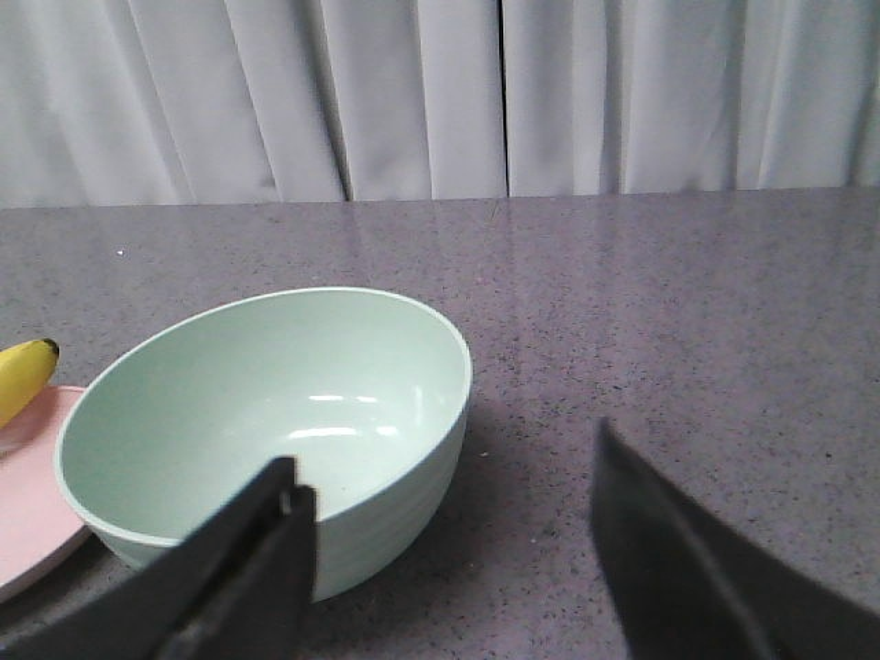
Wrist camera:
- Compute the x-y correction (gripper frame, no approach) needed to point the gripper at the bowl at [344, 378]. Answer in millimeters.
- 64 millimetres to the left, 119 millimetres down.
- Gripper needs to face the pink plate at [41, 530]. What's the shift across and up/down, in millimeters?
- 231 millimetres to the left, 183 millimetres down.
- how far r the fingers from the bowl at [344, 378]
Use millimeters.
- About 321 millimetres.
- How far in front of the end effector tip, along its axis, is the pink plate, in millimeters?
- About 224 millimetres.
